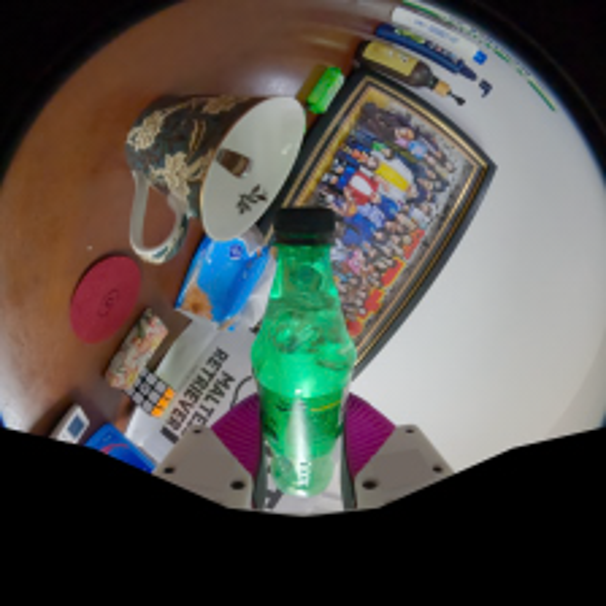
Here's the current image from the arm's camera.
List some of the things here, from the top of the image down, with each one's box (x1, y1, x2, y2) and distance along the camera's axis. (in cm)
- framed group photo: [273, 68, 495, 373]; 36.8 cm
- floral mug: [124, 95, 306, 262]; 7.9 cm
- blue packet: [176, 238, 271, 325]; 29.4 cm
- patterned small pouch: [106, 308, 168, 390]; 22.5 cm
- rubik's cube: [124, 368, 176, 417]; 25.4 cm

